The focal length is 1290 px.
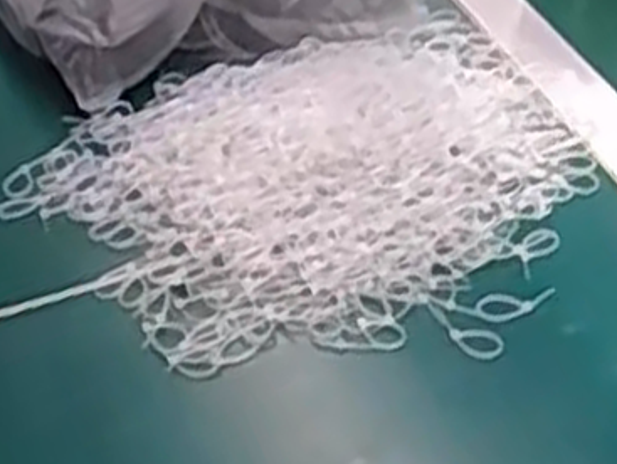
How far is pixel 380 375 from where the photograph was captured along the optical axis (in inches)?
22.86

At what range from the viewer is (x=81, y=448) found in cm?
56.4

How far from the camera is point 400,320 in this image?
1.991 feet

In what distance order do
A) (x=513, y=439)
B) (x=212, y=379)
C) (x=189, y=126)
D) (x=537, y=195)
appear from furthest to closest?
(x=189, y=126) > (x=537, y=195) > (x=212, y=379) > (x=513, y=439)

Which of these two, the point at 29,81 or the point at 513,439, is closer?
the point at 513,439

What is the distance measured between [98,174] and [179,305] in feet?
0.403

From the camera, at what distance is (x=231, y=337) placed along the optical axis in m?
0.610

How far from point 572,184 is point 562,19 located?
232mm

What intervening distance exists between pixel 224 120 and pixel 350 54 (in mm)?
97

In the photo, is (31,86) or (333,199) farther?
(31,86)

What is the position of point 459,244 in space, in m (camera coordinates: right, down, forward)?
(0.075, 0.006, 0.635)

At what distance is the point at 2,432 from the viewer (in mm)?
584

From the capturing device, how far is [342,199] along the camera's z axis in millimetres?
664

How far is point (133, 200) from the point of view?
696 mm

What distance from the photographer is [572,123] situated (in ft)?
2.342

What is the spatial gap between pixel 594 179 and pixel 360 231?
13.0cm

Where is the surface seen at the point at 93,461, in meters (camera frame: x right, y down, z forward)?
(-0.091, 0.097, 0.558)

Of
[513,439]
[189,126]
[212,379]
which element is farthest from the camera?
[189,126]

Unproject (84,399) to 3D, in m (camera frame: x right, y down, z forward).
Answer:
(-0.099, 0.074, 0.587)

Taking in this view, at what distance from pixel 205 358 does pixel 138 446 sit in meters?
0.058

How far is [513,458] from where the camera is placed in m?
0.532

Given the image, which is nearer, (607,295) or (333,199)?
(607,295)

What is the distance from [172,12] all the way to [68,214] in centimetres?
15.0
